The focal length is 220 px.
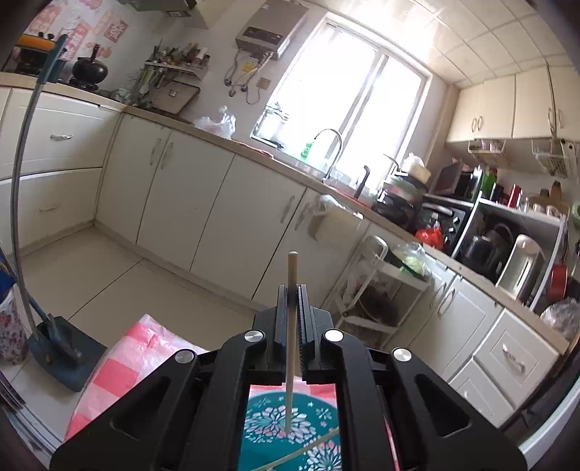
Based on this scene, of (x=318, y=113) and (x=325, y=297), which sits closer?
(x=325, y=297)

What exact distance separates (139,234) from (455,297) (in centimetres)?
164.5

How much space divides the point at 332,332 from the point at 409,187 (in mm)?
1493

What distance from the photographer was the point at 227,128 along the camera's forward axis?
1148 millimetres

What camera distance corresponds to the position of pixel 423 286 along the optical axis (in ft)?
3.095

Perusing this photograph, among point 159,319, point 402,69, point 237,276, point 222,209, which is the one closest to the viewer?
point 159,319

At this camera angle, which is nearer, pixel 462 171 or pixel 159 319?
pixel 159 319

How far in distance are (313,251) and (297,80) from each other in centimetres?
130.0

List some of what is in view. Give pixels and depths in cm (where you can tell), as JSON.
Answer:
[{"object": "window", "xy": [348, 98]}, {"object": "cabinets", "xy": [203, 203], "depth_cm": 103.6}, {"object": "basket", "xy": [290, 428]}]

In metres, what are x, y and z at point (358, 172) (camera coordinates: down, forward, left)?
(-0.500, 1.654, -0.549)

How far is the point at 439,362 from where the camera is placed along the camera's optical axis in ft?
2.230

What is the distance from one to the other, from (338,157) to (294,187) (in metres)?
0.706

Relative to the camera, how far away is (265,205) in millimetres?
1056

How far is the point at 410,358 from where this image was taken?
5.9 cm

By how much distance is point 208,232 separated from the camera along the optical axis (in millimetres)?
1077

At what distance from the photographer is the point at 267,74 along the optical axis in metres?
1.333

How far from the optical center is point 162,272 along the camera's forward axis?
1109 mm

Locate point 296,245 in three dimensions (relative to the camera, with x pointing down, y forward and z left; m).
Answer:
(0.050, 1.114, -0.039)
